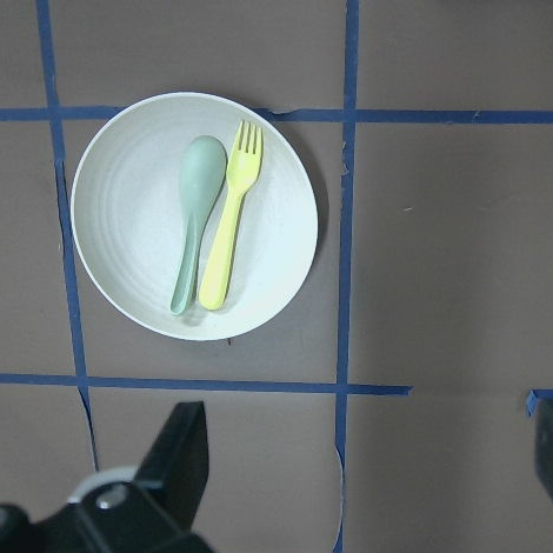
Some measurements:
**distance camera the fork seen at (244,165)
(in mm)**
Roughly 446 mm from the viewpoint.

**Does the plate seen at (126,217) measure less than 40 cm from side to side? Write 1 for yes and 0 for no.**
1

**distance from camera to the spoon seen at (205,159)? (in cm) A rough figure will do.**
About 44 cm.

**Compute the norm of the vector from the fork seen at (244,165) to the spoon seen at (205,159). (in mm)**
Just about 31 mm.

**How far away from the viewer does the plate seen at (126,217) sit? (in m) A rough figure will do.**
Depth: 0.47 m.

